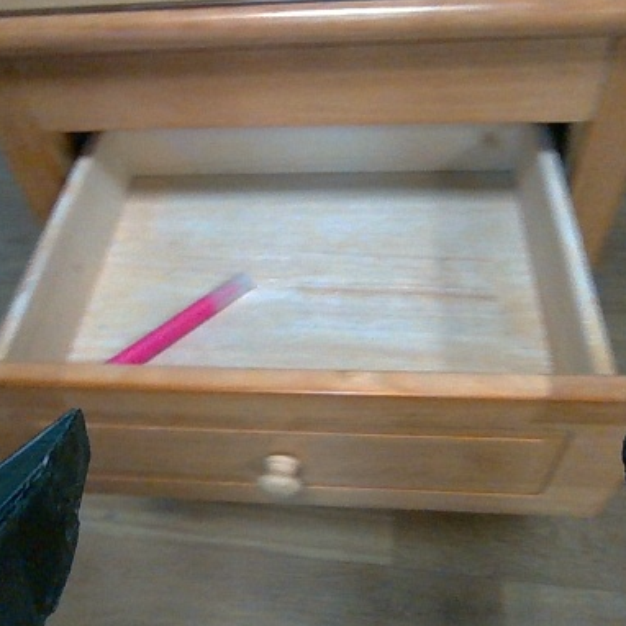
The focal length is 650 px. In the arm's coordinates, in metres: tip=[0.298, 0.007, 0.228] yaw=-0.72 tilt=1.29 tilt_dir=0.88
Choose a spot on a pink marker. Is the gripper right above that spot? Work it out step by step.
Pink marker: at (195, 313)
Where the gripper would land: below the image
Offset right in the image ≈ -0.103 m
Offset up in the image ≈ 0.250 m
Image right, in the arm's axes = (cos(yaw), sin(yaw)) = (cos(-0.72), sin(-0.72)) = (0.752, -0.659)
Image up, in the arm's axes = (-sin(yaw), cos(yaw)) = (0.659, 0.752)
Move = offset right · image right + offset up · image up = -0.103 · (0.752, -0.659) + 0.250 · (0.659, 0.752) = (0.087, 0.256) m
Target = tip + move = (0.298, 0.007) + (0.087, 0.256) = (0.385, 0.263) m
Length of the move = √(0.087² + 0.256²) = 0.270 m
Lined up (within 0.02 m)? 0.270 ≥ 0.02, so no
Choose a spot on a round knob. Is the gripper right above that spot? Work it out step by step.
Round knob: at (279, 480)
Where the gripper would land: below the image
Offset right in the image ≈ -0.040 m
Offset up in the image ≈ 0.118 m
Image right, in the arm's axes = (cos(yaw), sin(yaw)) = (cos(-0.72), sin(-0.72)) = (0.752, -0.659)
Image up, in the arm's axes = (-sin(yaw), cos(yaw)) = (0.659, 0.752)
Move = offset right · image right + offset up · image up = -0.040 · (0.752, -0.659) + 0.118 · (0.659, 0.752) = (0.048, 0.115) m
Target = tip + move = (0.298, 0.007) + (0.048, 0.115) = (0.346, 0.122) m
Length of the move = √(0.048² + 0.115²) = 0.125 m
Lined up (within 0.02 m)? 0.125 ≥ 0.02, so no
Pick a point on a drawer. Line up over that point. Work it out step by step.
Drawer: at (413, 358)
Where the gripper would land: below the image
Offset right in the image ≈ 0.046 m
Offset up in the image ≈ 0.211 m
Image right, in the arm's axes = (cos(yaw), sin(yaw)) = (cos(-0.72), sin(-0.72)) = (0.752, -0.659)
Image up, in the arm's axes = (-sin(yaw), cos(yaw)) = (0.659, 0.752)
Move = offset right · image right + offset up · image up = 0.046 · (0.752, -0.659) + 0.211 · (0.659, 0.752) = (0.174, 0.128) m
Target = tip + move = (0.298, 0.007) + (0.174, 0.128) = (0.472, 0.135) m
Length of the move = √(0.174² + 0.128²) = 0.216 m
Lined up before moving (within 0.02 m)? 0.216 ≥ 0.02, so no
